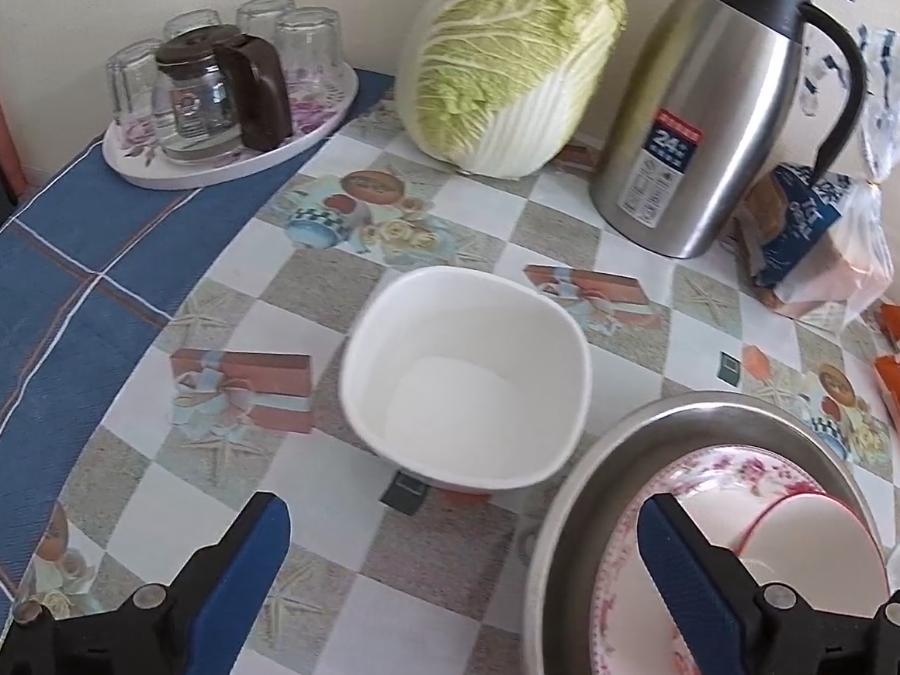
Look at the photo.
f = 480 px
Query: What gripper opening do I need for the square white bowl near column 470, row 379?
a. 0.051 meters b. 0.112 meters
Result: b
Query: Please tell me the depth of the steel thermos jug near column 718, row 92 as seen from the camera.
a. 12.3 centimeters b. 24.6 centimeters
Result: b
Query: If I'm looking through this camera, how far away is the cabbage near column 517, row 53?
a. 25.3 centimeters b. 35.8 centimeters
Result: a
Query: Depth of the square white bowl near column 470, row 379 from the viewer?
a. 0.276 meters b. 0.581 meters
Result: a
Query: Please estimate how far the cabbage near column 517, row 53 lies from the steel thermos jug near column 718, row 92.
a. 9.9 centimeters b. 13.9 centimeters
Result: b
